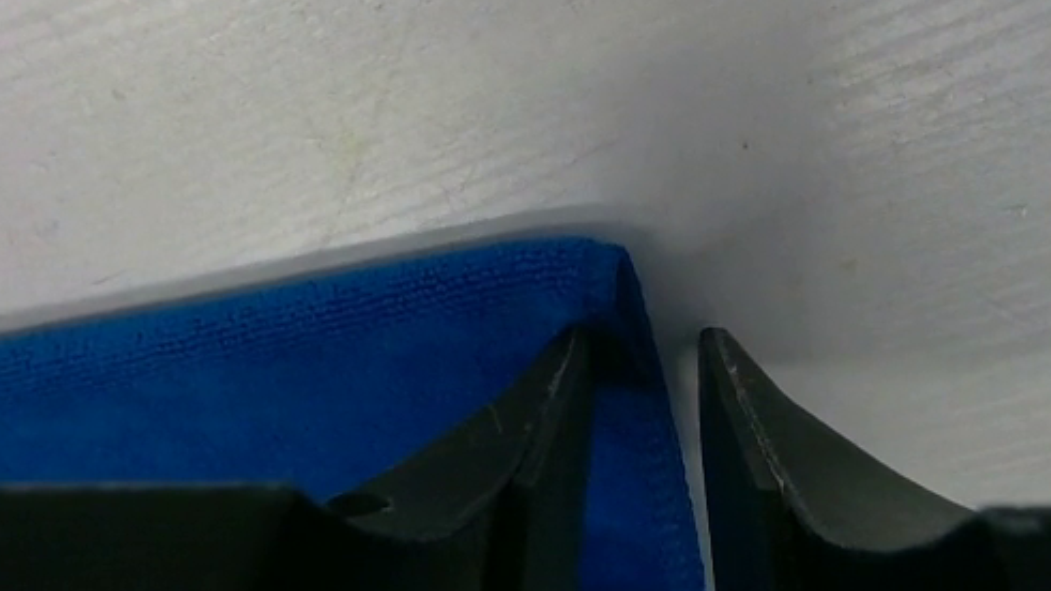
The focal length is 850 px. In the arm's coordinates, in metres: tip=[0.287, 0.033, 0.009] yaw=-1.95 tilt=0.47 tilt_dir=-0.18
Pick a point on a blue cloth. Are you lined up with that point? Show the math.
Blue cloth: at (313, 382)
Where the gripper would land: (642, 348)
Error right in the image ≈ -0.061 m
Error up in the image ≈ -0.008 m
Image right, in the arm's axes = (cos(yaw), sin(yaw)) = (cos(-1.95), sin(-1.95)) = (-0.370, -0.929)
Image up, in the arm's axes = (-sin(yaw), cos(yaw)) = (0.929, -0.370)
Move = error right * image right + error up * image up = -0.061 * (-0.370, -0.929) + (-0.008) * (0.929, -0.370) = (0.015, 0.060) m
Target = tip + move = (0.287, 0.033) + (0.015, 0.060) = (0.302, 0.093) m
Length of the move = sqrt(0.015^2 + 0.060^2) = 0.062 m
Lined up (within 0.02 m)? 0.062 >= 0.02, so no
